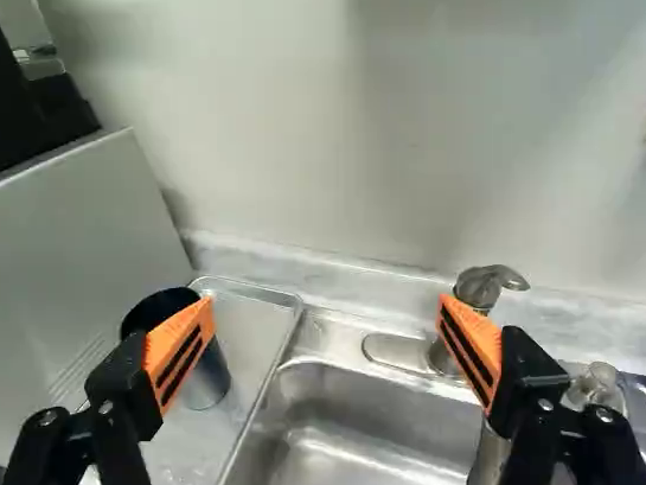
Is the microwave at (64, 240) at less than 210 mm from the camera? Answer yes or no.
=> No
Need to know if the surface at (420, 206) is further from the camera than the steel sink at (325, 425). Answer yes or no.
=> No
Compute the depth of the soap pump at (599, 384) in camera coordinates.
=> Around 36.8 cm
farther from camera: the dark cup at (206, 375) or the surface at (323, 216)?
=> The surface at (323, 216)
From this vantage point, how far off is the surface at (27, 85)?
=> Around 30.1 cm
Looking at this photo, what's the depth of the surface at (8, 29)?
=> Around 28.3 cm
